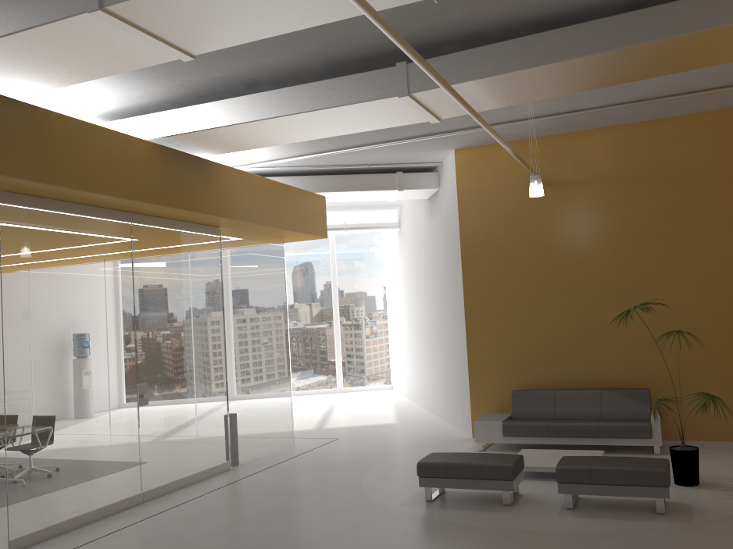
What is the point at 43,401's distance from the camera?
666 centimetres

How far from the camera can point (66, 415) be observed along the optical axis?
6.90 metres

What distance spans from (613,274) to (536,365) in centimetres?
173

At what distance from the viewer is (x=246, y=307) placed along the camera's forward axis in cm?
997

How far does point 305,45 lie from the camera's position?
6524mm

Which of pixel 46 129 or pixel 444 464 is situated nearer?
pixel 46 129

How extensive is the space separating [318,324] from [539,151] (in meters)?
9.56

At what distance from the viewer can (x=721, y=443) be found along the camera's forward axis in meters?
9.11

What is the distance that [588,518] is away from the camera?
624 cm

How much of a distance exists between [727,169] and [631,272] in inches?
73.3

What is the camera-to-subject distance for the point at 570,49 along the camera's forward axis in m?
5.99

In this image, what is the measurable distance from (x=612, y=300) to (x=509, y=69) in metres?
4.86

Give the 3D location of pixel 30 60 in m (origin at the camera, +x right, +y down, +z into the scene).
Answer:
(-2.66, -1.70, 5.54)

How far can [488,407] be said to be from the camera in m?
10.6

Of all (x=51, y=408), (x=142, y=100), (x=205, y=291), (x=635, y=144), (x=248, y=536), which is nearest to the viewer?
(x=248, y=536)

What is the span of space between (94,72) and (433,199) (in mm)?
7590

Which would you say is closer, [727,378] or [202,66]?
[202,66]

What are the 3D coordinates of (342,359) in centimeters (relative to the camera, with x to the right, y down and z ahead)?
(-64, 228, 1854)

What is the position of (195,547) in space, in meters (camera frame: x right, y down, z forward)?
(-1.49, 2.39, 6.05)

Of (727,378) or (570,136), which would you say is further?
(570,136)

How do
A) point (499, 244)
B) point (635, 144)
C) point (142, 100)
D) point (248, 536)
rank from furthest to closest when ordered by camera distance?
1. point (499, 244)
2. point (635, 144)
3. point (142, 100)
4. point (248, 536)

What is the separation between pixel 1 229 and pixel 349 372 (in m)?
12.8

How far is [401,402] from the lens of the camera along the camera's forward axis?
1558 cm
